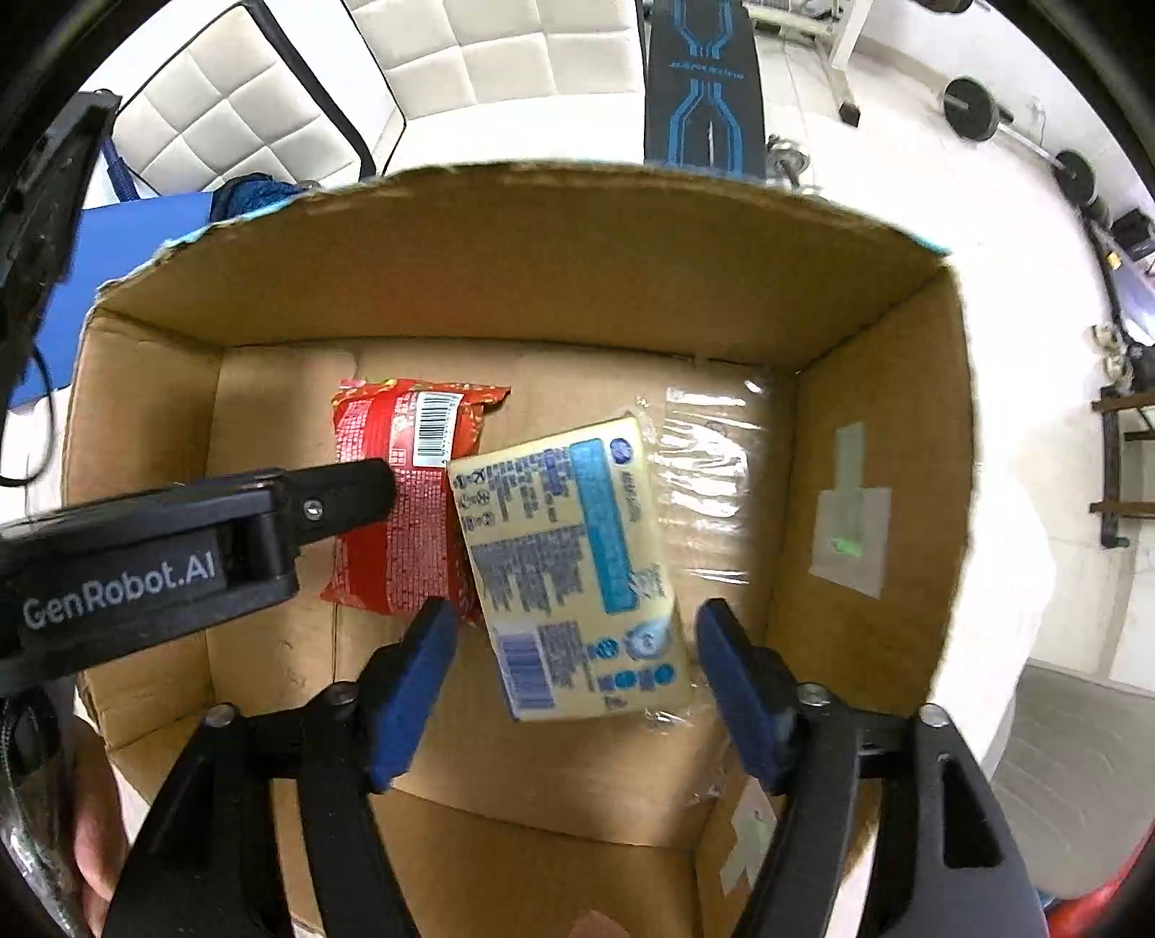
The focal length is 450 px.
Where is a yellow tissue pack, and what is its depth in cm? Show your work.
Pixel: (577, 563)
Edge pixels: (477, 592), (662, 561)
Size in pixels = sqrt((662 - 477)**2 + (592 - 561)**2) = 188 px
Real size ~ 6.1 cm
Distance from the camera = focal length * real size / size in pixels = 450 * 6.1 / 188 = 14.6 cm
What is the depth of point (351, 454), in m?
0.15
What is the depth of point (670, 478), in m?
0.17
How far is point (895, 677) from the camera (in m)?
0.09
